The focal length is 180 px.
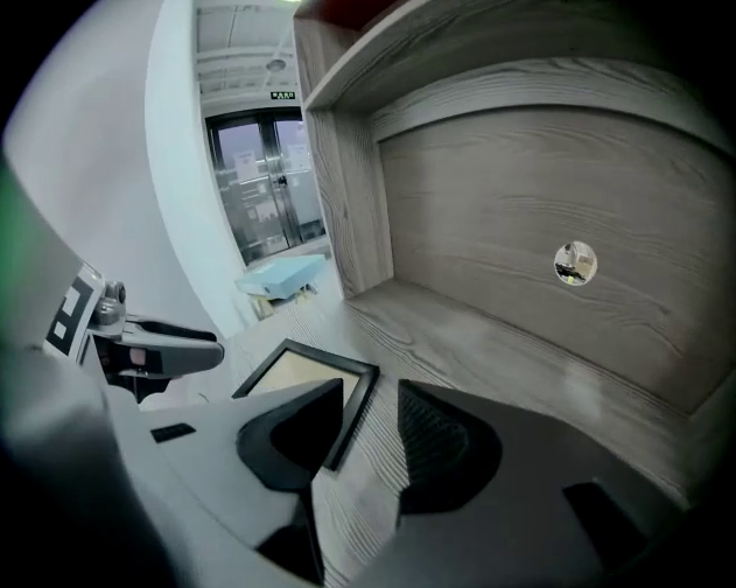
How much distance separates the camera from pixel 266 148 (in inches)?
80.29

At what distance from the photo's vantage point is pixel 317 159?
22.4cm

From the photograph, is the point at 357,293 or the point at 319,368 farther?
the point at 357,293

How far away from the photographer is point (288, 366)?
21.4 cm

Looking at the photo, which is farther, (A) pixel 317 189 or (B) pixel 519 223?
(A) pixel 317 189

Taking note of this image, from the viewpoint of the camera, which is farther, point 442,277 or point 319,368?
point 442,277

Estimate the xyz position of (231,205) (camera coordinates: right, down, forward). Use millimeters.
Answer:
(-2036, -1312, 2090)

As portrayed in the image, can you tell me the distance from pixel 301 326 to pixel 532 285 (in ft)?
1.168

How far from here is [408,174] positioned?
25.4 centimetres

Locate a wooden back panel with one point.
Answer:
(544,231)

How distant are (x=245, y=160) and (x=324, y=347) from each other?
3.199m

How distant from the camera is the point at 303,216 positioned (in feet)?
9.303

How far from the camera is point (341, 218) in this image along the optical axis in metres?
0.282

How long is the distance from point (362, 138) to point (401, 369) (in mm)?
364

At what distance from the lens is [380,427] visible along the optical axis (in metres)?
0.144

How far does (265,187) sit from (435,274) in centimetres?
309.1

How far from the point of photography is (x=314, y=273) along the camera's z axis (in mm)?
641

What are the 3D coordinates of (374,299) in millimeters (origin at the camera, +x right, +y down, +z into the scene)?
(13, 10, 336)
